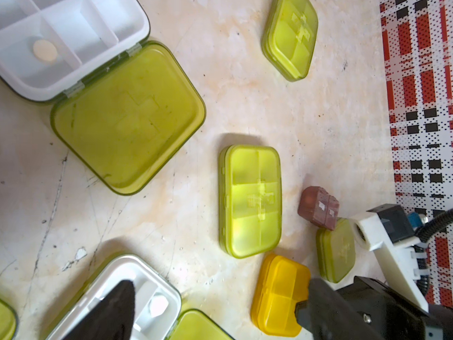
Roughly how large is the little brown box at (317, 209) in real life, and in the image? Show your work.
Physical span ≈ 4.4 cm
Endpoints: (314, 224), (324, 188)
Span in the image = sqrt((324 - 314)^2 + (224 - 188)^2) = 37 px
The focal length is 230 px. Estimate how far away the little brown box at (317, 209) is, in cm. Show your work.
Distance from the camera = focal length * physical span / span in the image = 230 * 4.4 / 37 = 27.4 cm
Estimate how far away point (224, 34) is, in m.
0.23
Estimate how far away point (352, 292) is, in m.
0.24
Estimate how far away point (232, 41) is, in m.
0.23
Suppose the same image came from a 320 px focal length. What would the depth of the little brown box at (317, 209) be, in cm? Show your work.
Distance from the camera = focal length * physical span / span in the image = 320 * 4.4 / 37 = 38.1 cm
